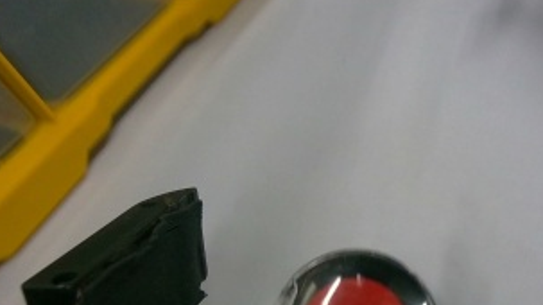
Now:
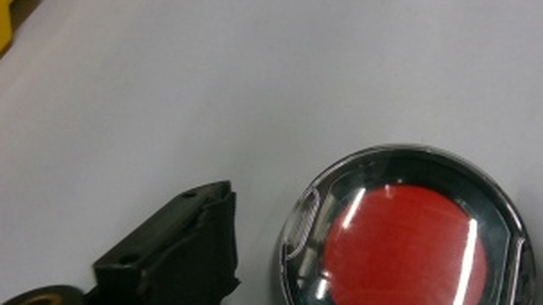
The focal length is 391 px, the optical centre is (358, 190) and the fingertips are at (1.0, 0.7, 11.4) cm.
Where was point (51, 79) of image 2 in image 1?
[111, 201]
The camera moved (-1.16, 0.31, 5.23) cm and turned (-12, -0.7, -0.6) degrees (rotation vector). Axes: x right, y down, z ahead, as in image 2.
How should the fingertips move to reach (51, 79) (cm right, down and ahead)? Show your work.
Same point in image 1: (111, 201)
Lens distortion: small
Without the rotation = (111, 201) rotated by (12, 0.7, 0.6) degrees = (114, 116)
Shift in x = 114 − 51 = 63 px
Pixels from centre = 114 − 358 = -244 px
Depth = (focal length × move right − pixels from centre × move ahead) ÷ shift = (391 × (-1.16) − (-244) × 5.23) ÷ 63 = (-453.56 − (-1276.12)) ÷ 63 = 822.56 ÷ 63 = 13.1 cm
Right of the camera = (x − centre x) × depth ÷ focal length = (51 − 358) × 13.1 ÷ 391 = -10.3 cm
Down from the camera = (y − centre y) × depth ÷ focal length = (79 − 190) × 13.1 ÷ 391 = -3.7 cm
Offset = (right, down, depth) − fingertips = (-10.3, -3.7, 13.1) − (1.0, 0.7, 11.4) = (-11.3, -4.4, 1.7) cm
Between the fingers? no
